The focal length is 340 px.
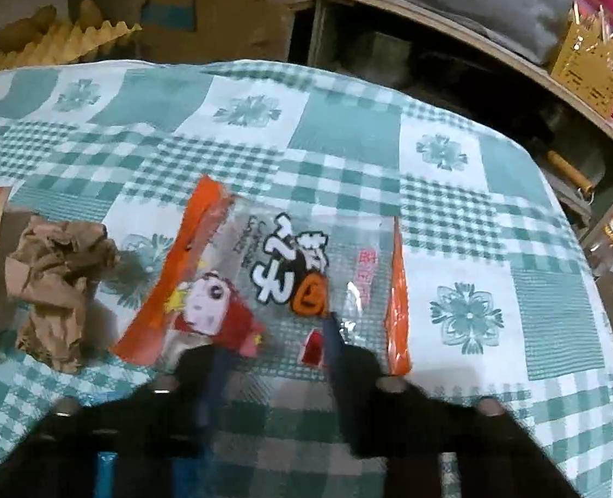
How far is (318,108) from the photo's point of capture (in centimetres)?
25.3

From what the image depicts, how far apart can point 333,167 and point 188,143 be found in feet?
0.324

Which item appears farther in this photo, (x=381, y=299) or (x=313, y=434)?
(x=381, y=299)

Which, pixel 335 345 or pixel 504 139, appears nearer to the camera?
pixel 335 345

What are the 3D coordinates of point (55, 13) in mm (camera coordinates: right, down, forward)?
(-557, -534, 453)

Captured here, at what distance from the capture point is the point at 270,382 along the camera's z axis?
0.124 meters

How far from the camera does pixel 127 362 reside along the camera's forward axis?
0.114 metres

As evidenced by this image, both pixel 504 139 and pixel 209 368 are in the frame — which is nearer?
pixel 209 368

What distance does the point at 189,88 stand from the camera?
0.239 m

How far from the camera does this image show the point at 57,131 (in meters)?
0.195

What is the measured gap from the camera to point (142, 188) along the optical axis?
0.565 feet

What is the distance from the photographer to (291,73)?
0.257 meters

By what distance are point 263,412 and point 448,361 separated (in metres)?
0.088

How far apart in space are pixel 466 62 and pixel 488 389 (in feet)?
2.404

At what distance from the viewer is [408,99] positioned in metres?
0.281

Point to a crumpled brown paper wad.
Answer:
(57, 285)

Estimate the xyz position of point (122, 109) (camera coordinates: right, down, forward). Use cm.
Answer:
(-14.5, -11.1, 22.0)

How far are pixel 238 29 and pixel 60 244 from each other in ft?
1.730
